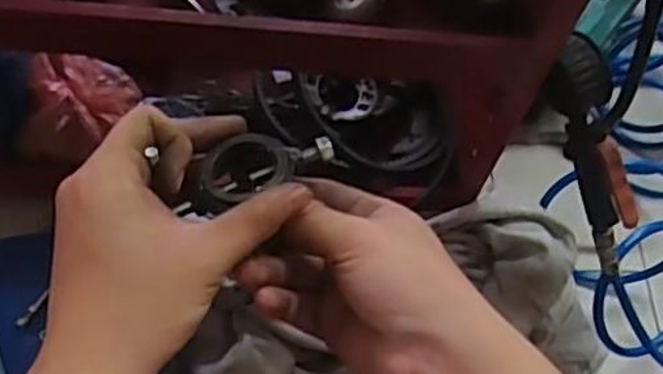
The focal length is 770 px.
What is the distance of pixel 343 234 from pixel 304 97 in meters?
0.60

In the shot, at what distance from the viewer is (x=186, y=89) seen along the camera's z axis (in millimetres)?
1025

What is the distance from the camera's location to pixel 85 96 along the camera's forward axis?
3.069 feet

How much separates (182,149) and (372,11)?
400 mm

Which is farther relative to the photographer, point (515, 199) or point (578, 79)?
point (515, 199)

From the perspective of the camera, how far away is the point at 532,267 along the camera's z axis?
3.007 ft

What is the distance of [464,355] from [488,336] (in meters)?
0.01

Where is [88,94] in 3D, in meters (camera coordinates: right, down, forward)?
(-0.298, -0.113, 0.937)

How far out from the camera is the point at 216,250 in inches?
13.85

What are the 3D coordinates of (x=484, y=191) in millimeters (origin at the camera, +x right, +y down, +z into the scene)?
(191, 6, 960)

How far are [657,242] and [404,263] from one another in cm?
80.3

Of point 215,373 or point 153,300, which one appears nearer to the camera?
point 153,300

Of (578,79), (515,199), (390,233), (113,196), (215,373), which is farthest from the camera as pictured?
(515,199)

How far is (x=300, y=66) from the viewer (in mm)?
1014

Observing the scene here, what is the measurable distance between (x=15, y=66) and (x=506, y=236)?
60.2cm

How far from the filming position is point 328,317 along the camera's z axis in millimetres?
407

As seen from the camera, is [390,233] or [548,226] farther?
[548,226]

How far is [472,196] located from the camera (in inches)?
36.75

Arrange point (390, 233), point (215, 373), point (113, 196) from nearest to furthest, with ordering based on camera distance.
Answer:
point (113, 196) < point (390, 233) < point (215, 373)

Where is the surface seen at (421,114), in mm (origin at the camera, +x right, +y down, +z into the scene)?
(121, -97, 1028)

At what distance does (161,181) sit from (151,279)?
0.157 feet

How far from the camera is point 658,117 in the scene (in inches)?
47.52

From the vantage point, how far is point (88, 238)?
33.5 cm
